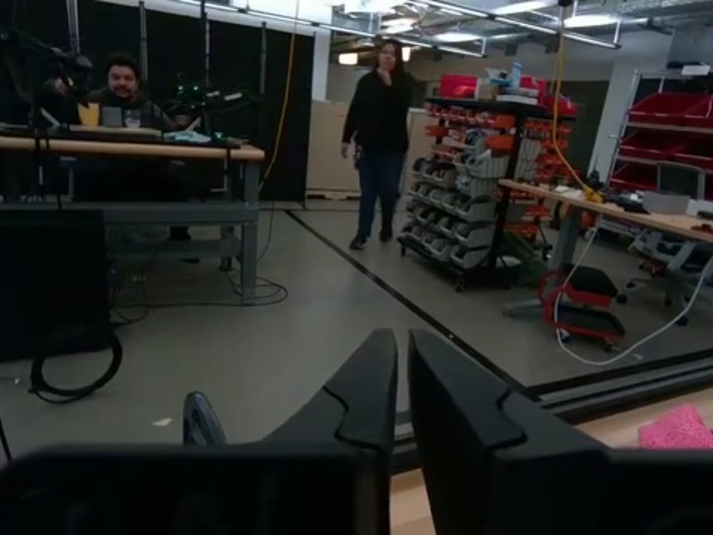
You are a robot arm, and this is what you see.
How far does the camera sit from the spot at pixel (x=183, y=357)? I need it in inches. 88.3in
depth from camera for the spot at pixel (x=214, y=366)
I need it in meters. 2.204m
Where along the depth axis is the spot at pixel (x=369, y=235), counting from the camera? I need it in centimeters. 418.0cm
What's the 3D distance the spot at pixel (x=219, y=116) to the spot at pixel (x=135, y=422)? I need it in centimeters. 196.8cm
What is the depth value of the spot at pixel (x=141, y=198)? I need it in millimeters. 2594mm
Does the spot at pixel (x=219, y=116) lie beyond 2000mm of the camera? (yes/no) Yes
